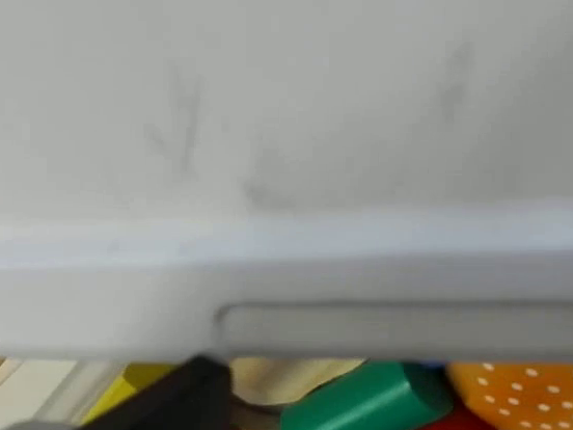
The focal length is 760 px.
Judge whether the spot at (479, 222) lies more than 9.2 cm away from the camera.
(1) Yes
(2) No
Answer: (1) Yes
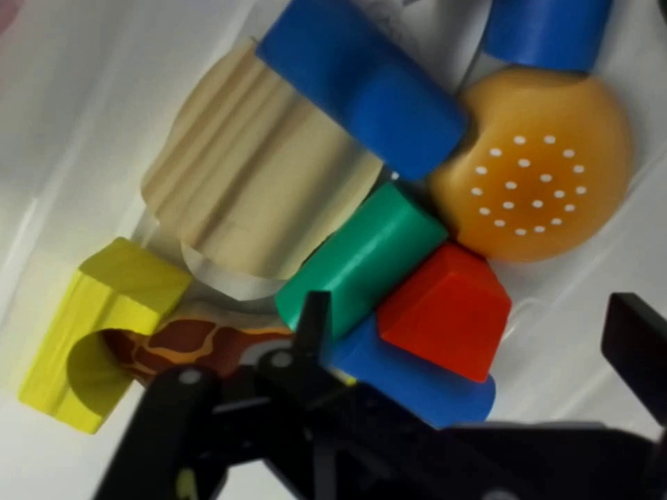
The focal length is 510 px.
Judge whether the spot at (241, 147) lies more than 7 cm away from the camera.
(1) Yes
(2) No
Answer: (1) Yes
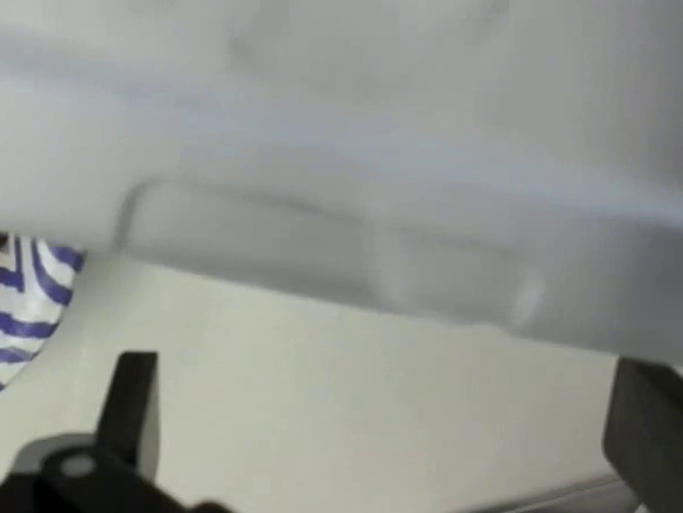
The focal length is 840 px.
Judge whether the lid at pixel (228, 79) lies more than 7 cm away from the camera.
(1) Yes
(2) No
Answer: (1) Yes
